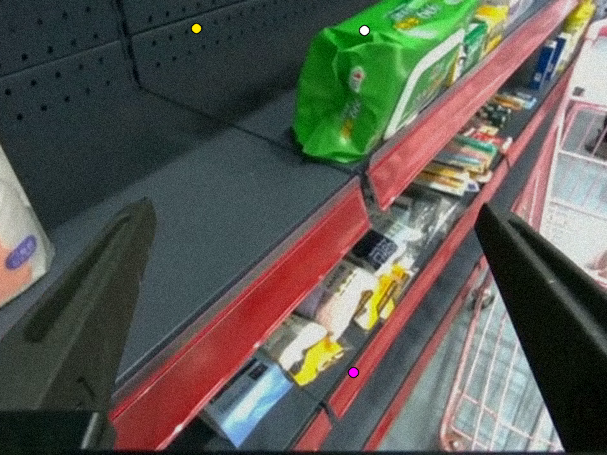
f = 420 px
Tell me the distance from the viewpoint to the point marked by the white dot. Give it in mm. 299
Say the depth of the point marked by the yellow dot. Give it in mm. 526
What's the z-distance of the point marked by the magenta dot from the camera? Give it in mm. 675
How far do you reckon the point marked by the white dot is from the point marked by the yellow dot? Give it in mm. 308
